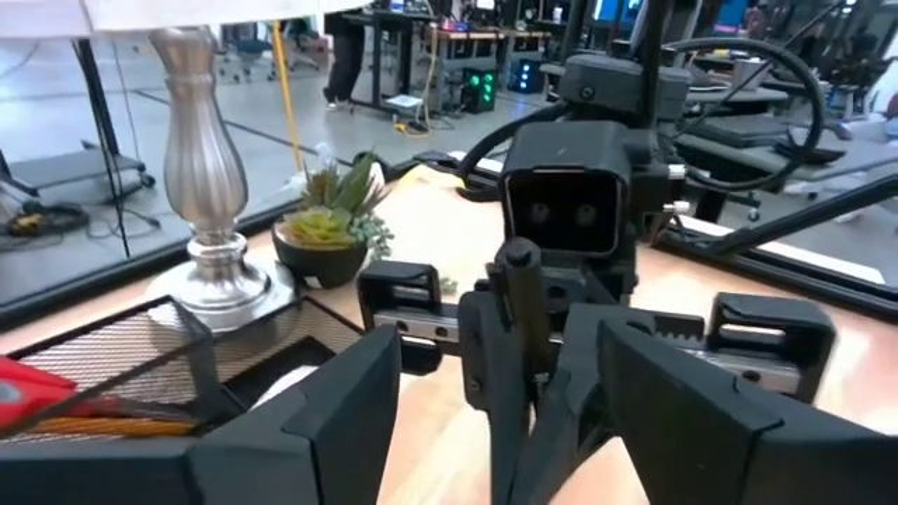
The vertical component of the scissors at (35, 387)'s offset from the gripper axis, in the wrist image, is 2.9 inches down.
The distance from the camera to the scissors at (35, 387) is 8.3 inches.
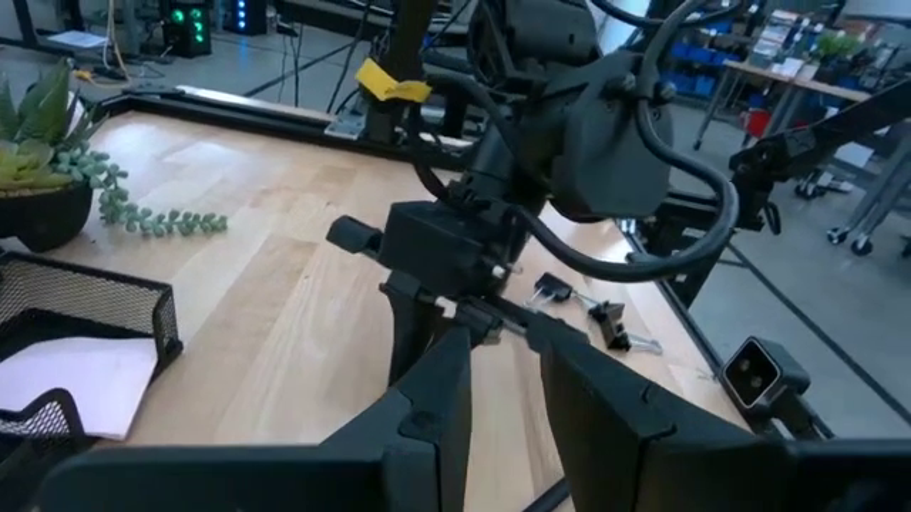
The distance from the camera to the organizer at (64, 299) is 11.6 inches.
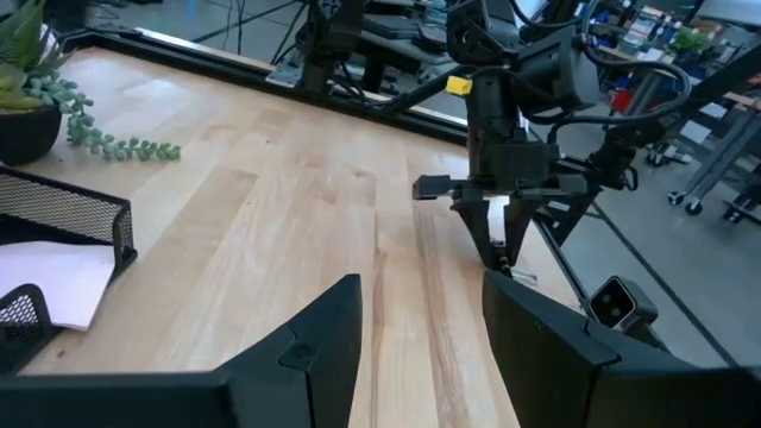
The distance from the camera to the organizer at (54, 212) is 11.0 inches.
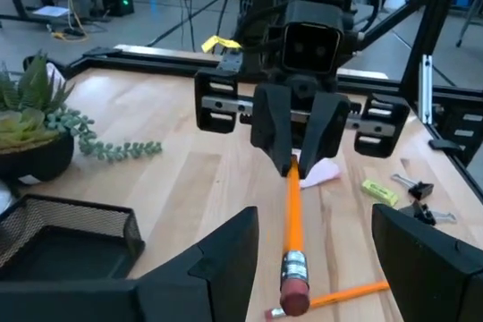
The distance from the camera to the organizer at (70, 240) is 11.1 inches.
